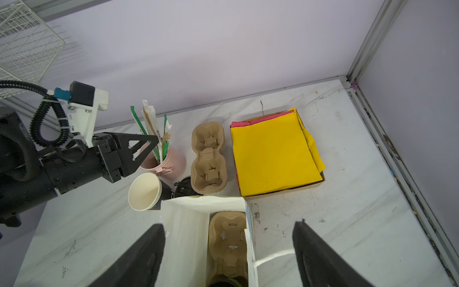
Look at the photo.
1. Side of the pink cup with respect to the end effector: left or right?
left
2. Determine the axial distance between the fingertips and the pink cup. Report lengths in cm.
31.5
